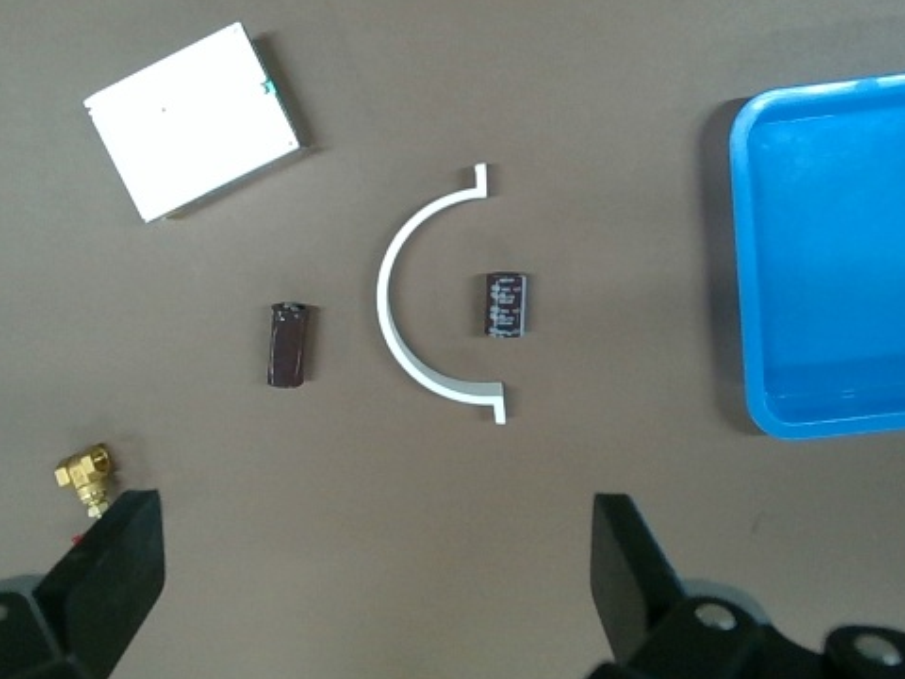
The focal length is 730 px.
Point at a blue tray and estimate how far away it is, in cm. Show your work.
Pixel: (875, 183)
Edges: (873, 80), (894, 429)
Size in the image = sqrt((894 - 873)^2 + (429 - 80)^2) = 350 px
True size ≈ 25.7 cm
Distance from the camera = focal length * true size / size in the image = 730 * 25.7 / 350 = 53.6 cm
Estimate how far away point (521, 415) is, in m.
0.587
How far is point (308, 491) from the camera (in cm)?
60.1
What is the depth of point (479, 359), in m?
0.582
